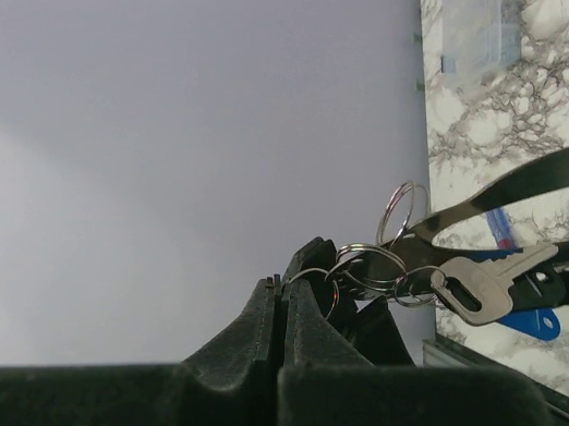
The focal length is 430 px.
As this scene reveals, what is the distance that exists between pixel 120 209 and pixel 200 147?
0.194m

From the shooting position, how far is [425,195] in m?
0.849

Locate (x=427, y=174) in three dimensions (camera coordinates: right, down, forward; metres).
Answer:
(0.303, -0.080, 0.892)

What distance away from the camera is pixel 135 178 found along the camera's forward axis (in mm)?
842

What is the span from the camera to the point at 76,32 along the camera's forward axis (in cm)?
84.8

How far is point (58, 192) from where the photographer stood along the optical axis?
828 mm

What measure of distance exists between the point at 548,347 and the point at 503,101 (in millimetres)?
333

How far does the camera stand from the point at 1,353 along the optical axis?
801 millimetres

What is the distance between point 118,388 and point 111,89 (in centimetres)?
91.1

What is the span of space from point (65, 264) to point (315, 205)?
1.615ft

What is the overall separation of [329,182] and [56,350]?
0.617m

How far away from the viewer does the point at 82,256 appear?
32.46 inches

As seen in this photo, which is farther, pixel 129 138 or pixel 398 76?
pixel 398 76

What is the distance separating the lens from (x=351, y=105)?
0.889 metres

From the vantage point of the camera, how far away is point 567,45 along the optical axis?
46.5cm

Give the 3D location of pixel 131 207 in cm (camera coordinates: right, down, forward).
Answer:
(-29.4, -1.0, 83.8)

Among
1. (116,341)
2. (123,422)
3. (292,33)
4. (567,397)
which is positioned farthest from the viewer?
(292,33)

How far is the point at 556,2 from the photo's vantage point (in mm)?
481

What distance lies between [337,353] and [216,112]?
0.829m

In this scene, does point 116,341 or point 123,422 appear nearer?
point 123,422

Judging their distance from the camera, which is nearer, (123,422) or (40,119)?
(123,422)

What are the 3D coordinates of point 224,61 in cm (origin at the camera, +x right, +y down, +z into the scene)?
(-12.0, -30.2, 87.1)

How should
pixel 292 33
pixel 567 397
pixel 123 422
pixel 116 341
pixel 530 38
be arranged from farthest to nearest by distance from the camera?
pixel 292 33
pixel 116 341
pixel 530 38
pixel 567 397
pixel 123 422
